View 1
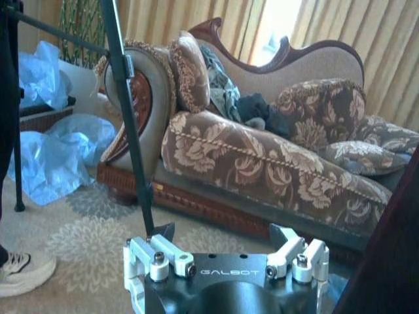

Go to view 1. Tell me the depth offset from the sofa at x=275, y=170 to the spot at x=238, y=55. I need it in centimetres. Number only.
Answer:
139.1
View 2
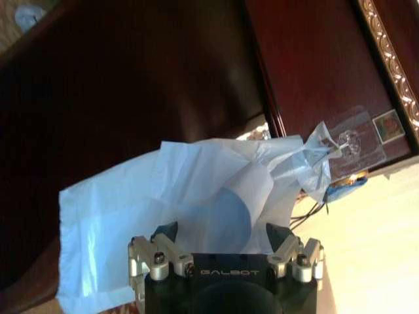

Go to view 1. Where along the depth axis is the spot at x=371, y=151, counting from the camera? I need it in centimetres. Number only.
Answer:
129.0
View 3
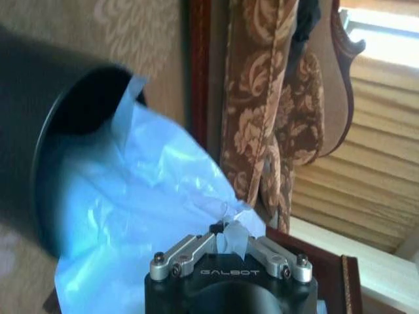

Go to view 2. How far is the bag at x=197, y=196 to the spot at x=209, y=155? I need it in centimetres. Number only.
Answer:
3.9
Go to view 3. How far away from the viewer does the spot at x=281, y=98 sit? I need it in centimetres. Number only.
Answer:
144.9
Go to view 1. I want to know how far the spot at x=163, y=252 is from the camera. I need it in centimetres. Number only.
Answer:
14.6
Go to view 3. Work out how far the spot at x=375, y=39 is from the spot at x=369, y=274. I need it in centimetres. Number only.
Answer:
193.4
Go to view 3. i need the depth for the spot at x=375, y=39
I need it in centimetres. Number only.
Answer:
195.1
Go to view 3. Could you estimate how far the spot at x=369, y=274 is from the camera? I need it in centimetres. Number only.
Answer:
245.8
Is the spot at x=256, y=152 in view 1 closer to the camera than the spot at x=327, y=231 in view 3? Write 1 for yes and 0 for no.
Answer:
1
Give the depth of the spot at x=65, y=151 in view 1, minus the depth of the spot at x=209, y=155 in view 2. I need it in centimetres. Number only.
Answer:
92.4
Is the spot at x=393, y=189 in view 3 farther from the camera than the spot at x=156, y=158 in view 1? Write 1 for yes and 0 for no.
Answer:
1
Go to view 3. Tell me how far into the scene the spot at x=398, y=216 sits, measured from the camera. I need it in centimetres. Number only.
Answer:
274.1
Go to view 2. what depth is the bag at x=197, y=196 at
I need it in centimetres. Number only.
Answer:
25.2
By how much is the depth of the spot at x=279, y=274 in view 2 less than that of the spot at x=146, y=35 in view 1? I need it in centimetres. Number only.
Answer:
222.2
